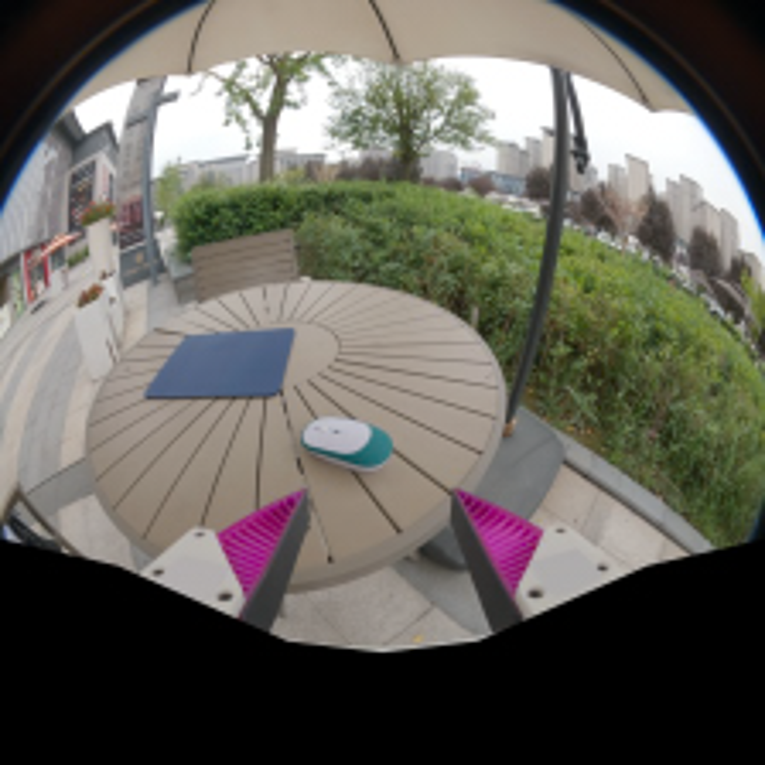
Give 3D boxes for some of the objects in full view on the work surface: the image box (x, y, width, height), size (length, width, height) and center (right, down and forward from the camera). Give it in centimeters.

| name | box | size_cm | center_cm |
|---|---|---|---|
| white and teal mouse | [301, 417, 92, 54] | [9.5, 4.9, 2.9] | [-4.1, 7.1, 32.4] |

